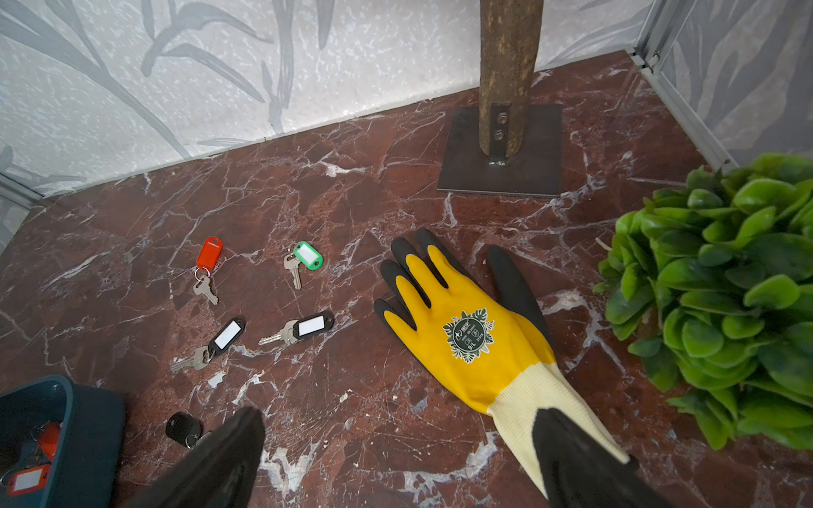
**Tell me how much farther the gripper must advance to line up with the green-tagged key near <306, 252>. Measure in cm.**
27.1 cm

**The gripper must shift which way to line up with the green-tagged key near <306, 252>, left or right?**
Left

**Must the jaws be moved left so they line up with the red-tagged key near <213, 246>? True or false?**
True

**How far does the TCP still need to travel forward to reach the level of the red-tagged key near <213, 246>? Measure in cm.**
30.2 cm

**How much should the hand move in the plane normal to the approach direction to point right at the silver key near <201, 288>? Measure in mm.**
Left by 267 mm, down by 121 mm

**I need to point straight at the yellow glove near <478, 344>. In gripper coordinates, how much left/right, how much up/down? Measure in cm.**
Right by 7.1 cm, down by 9.0 cm

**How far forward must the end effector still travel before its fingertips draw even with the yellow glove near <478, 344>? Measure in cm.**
13.1 cm

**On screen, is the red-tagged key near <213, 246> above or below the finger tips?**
Above

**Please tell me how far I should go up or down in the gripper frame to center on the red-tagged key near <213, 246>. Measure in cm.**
Down by 8.0 cm

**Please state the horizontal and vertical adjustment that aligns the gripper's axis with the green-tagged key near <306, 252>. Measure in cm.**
Left by 12.1 cm, down by 7.4 cm

